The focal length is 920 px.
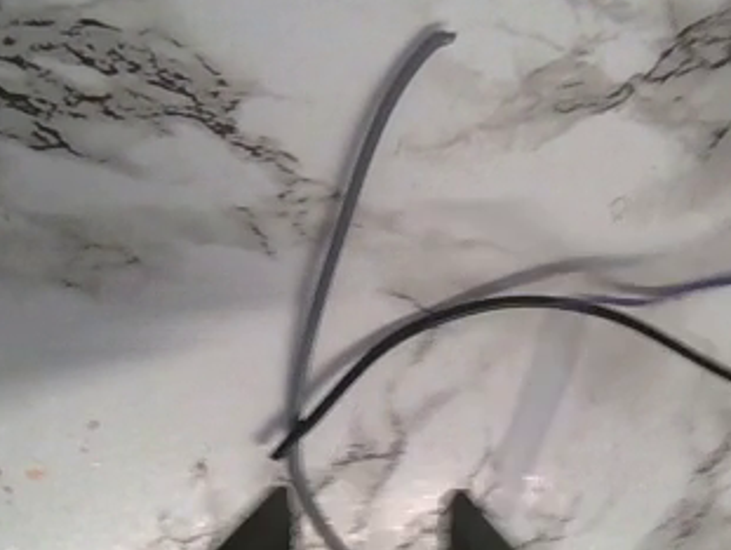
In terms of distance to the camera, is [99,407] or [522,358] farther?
[522,358]

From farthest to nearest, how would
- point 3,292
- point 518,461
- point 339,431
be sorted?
point 518,461, point 339,431, point 3,292

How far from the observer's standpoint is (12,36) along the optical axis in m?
0.15

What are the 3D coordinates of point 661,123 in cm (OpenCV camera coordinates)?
(6.7, -3.4, 21.3)

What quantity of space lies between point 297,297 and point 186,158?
0.112 feet

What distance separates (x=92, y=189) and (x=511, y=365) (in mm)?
99

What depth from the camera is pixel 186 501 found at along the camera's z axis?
7.09 inches

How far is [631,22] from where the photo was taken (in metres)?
0.20

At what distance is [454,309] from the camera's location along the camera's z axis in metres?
0.20

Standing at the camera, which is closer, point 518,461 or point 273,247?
point 273,247

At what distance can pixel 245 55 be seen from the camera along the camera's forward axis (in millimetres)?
170

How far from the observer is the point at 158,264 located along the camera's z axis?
6.68 inches

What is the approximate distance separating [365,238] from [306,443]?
0.04m

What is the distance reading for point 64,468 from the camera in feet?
0.55

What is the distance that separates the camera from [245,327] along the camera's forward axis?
0.587 ft

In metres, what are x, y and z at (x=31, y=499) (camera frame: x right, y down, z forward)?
(-0.062, 0.041, 0.167)

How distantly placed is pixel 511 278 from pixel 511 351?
0.055 ft

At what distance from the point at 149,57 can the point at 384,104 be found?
0.04 m

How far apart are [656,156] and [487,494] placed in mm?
87

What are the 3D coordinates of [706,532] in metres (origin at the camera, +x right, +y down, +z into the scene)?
(0.095, 0.071, 0.247)

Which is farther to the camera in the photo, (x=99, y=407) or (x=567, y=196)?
(x=567, y=196)

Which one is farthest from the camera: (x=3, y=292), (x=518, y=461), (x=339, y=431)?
(x=518, y=461)

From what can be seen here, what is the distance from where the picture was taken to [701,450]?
240mm
